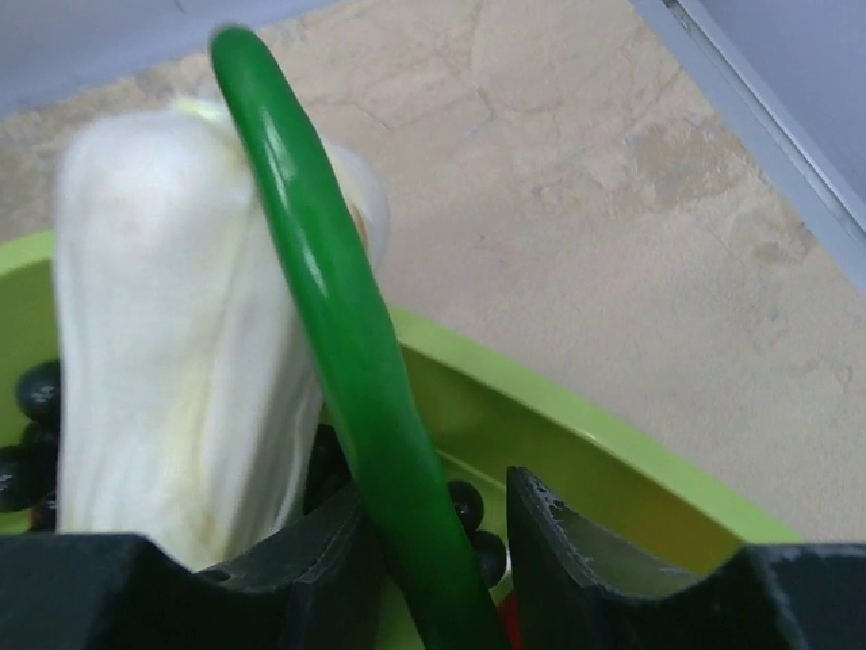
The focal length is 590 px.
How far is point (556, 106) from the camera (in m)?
0.265
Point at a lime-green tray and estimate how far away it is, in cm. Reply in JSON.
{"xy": [629, 434], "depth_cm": 13.7}
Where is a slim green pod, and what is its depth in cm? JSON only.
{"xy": [332, 312], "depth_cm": 9.1}
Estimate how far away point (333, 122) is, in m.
0.256
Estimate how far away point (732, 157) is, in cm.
26.1
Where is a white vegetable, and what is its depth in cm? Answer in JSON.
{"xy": [169, 325], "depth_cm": 9.6}
